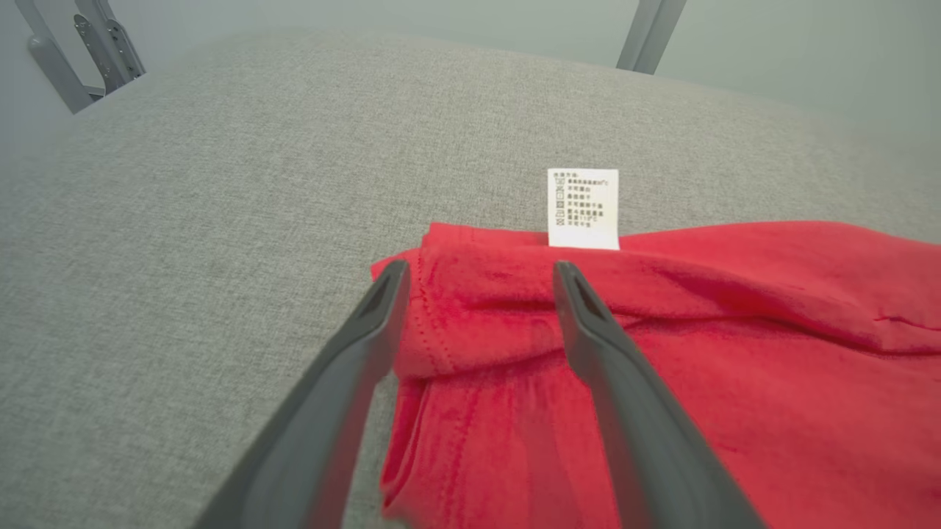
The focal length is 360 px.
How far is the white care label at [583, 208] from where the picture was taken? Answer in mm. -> 129 millimeters from the camera.
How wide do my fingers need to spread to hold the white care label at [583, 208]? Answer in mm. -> That'd be about 26 millimeters.
